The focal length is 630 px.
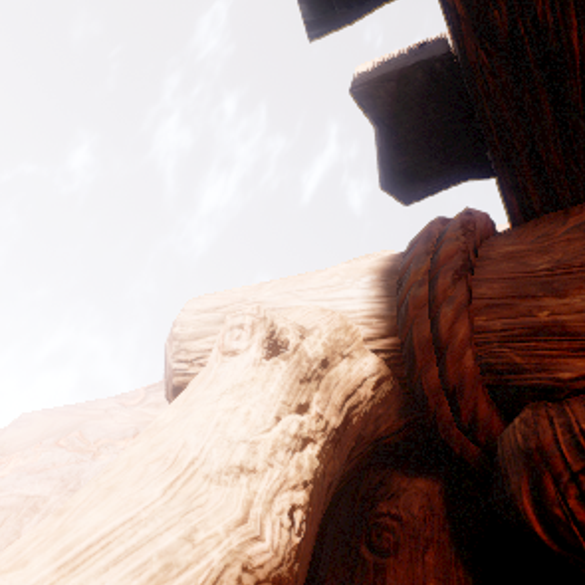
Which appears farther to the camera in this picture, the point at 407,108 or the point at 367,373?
the point at 407,108

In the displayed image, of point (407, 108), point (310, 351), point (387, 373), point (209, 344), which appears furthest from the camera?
point (209, 344)

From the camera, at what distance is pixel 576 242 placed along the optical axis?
1.26 meters

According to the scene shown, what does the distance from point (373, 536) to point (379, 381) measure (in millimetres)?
308

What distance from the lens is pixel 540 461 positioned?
1116 millimetres

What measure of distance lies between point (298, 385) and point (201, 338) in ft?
1.66

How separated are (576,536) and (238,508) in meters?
0.62

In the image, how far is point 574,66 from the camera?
122cm

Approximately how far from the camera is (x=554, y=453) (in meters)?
1.11

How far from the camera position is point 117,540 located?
729 mm

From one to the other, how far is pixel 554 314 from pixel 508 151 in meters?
0.37

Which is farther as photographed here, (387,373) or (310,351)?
(387,373)

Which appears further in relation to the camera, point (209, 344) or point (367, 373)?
point (209, 344)

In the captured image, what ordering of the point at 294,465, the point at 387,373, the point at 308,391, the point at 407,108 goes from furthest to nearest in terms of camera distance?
the point at 407,108 > the point at 387,373 > the point at 308,391 > the point at 294,465

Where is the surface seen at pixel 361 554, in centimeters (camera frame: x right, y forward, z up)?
(14, 124, -53)

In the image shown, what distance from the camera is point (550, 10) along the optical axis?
1172 millimetres

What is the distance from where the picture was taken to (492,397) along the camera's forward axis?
1261 mm

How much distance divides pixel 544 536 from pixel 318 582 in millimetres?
486

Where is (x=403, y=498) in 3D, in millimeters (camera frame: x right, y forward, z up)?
(222, 1257, -421)

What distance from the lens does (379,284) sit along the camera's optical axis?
1.38m

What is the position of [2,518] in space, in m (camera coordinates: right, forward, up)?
(-0.62, 1.27, -0.49)

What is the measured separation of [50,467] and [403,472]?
86 centimetres

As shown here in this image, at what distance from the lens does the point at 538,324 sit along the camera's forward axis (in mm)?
1199
